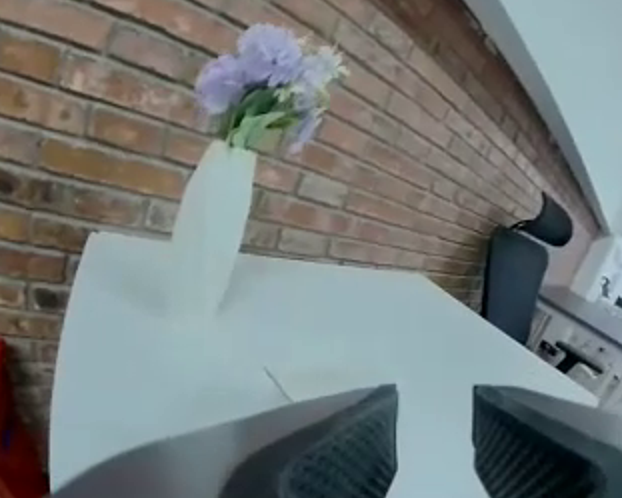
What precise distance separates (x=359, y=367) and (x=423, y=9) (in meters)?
0.716

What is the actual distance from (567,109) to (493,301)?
733 millimetres

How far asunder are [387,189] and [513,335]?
85.2cm

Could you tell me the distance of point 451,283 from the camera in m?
1.032

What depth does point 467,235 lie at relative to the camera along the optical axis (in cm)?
95.4

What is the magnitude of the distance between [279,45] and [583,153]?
130.3 centimetres

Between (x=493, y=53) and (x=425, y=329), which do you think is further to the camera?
(x=493, y=53)

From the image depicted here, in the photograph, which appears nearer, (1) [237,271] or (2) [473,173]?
(1) [237,271]

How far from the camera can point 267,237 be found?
642 mm

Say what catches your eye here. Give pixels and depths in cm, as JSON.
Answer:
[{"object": "vase", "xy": [215, 227], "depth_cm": 34.3}]

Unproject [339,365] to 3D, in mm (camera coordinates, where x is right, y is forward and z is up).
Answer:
(31, 404, -156)

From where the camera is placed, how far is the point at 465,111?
700 mm

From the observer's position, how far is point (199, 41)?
43.9 cm

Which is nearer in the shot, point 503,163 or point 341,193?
point 341,193

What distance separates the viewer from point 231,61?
25.7cm

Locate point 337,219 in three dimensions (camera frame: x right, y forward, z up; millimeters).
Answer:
(56, 694, 67)

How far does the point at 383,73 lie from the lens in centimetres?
57.1

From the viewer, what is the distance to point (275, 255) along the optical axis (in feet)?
2.193
